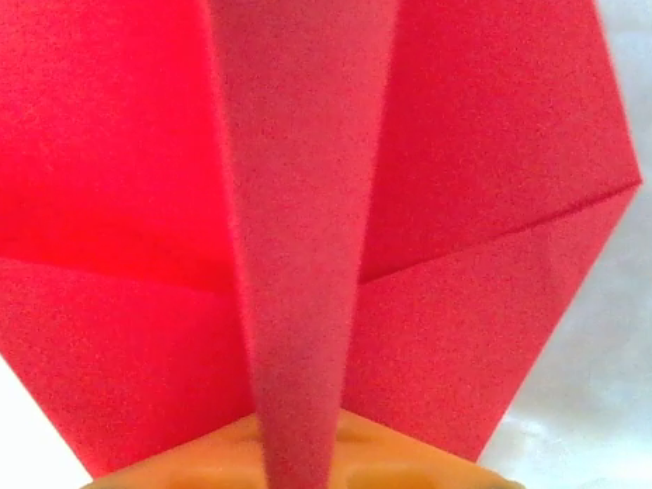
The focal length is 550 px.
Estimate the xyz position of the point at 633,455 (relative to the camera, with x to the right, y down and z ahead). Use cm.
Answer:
(5.0, 3.4, 9.3)

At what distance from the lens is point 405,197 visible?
0.252 feet

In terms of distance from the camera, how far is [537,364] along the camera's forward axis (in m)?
0.090

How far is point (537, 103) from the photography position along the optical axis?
76 mm

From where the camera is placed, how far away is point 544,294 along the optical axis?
0.084 m

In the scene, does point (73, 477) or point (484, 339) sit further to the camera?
point (73, 477)

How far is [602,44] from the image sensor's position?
0.244 ft

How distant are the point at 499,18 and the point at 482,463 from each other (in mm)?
71

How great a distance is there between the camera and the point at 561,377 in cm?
9.0

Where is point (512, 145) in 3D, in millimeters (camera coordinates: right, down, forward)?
(26, -14, 77)

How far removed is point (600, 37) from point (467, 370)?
0.051m

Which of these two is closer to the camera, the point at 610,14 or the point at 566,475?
the point at 610,14

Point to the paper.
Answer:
(106, 163)

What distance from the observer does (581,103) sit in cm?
7.6

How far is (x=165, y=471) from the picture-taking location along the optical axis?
69 millimetres

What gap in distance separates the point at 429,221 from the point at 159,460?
0.048 meters
